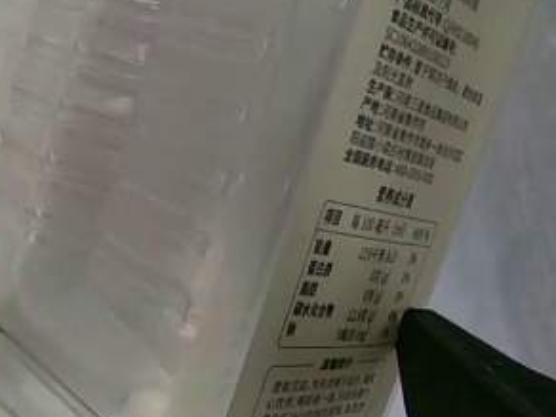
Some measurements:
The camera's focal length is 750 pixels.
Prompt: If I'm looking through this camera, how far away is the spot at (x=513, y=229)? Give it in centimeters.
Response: Close to 20.5 centimeters.

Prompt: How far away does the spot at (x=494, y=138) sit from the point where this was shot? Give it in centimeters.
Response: I'd say 20.4 centimeters.

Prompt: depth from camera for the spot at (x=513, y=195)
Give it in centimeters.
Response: Somewhere near 20.4 centimeters.

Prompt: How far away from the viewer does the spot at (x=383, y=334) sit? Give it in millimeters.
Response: 147 millimeters from the camera.

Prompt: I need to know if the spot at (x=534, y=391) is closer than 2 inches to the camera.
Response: No

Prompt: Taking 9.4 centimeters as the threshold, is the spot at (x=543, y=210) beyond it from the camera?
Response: Yes

